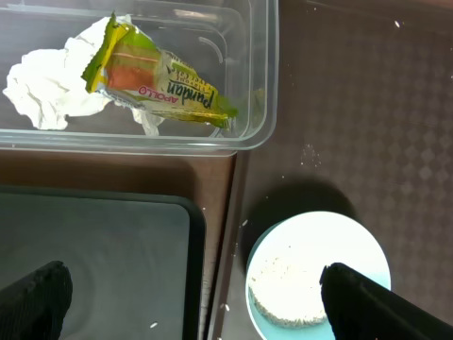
In Hebrew reading order, which of the snack wrapper at x=135, y=72 or the white tissue at x=47, y=94 would be read first?

The snack wrapper.

If this photo were flipped left-to-right, would the snack wrapper at x=135, y=72 be to the right or left of the white tissue at x=47, y=94?

Left.

